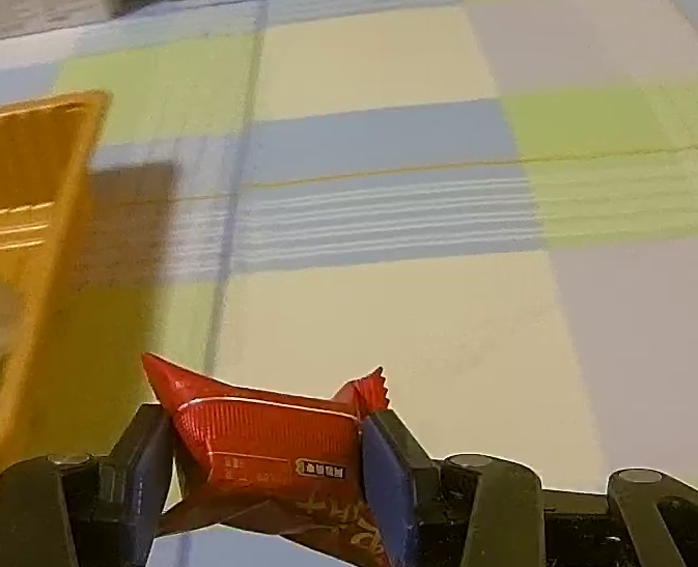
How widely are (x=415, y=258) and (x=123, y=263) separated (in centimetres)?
16.7

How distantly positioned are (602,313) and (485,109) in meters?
0.187

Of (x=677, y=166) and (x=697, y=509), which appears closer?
(x=697, y=509)

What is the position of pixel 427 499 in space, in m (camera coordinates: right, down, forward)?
(0.011, 0.029, 0.100)

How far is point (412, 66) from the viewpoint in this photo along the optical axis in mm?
543

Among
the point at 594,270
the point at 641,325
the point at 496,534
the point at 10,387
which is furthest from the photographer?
the point at 594,270

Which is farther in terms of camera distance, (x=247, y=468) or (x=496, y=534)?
(x=247, y=468)

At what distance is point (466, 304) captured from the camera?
14.84 inches

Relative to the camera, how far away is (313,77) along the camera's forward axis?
55.2 cm

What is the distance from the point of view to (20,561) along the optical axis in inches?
2.76

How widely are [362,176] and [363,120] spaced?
0.060m

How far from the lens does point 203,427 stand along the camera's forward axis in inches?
5.29

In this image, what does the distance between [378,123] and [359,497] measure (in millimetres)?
387

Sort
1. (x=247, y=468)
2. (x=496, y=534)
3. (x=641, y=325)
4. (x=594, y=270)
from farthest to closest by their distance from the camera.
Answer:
(x=594, y=270) → (x=641, y=325) → (x=247, y=468) → (x=496, y=534)

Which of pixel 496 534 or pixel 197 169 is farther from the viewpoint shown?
pixel 197 169

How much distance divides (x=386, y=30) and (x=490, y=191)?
0.219 metres

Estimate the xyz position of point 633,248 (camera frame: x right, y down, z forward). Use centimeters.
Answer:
(14.9, -1.7, 38.6)

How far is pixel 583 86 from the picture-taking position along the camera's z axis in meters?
0.497

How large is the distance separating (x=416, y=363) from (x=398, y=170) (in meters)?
0.148

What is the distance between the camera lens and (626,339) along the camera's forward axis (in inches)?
13.62

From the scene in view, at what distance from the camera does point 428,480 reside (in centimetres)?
10.3

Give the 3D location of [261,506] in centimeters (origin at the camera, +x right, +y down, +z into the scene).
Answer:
(-1.5, 4.0, 13.5)

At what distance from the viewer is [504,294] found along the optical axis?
0.378 meters
